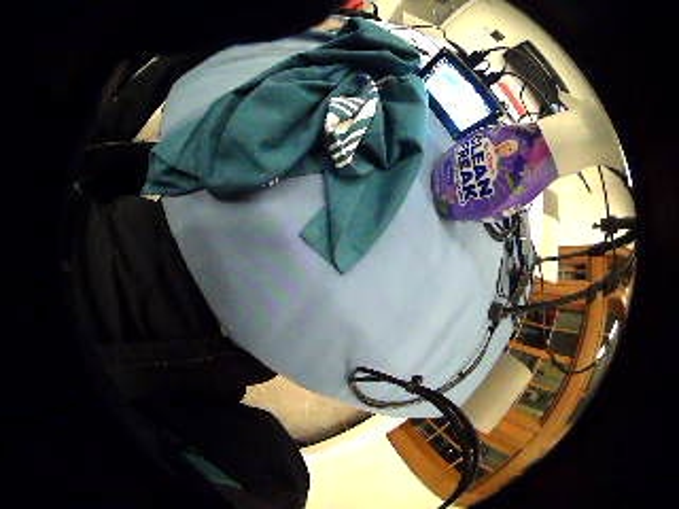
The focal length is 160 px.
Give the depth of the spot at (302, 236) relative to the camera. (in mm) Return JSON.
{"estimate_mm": 129}
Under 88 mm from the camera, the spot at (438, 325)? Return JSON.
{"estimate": false}
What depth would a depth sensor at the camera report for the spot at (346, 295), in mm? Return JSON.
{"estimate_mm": 141}
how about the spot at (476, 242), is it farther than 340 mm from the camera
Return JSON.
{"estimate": false}
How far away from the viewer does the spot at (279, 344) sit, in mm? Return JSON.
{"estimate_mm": 121}
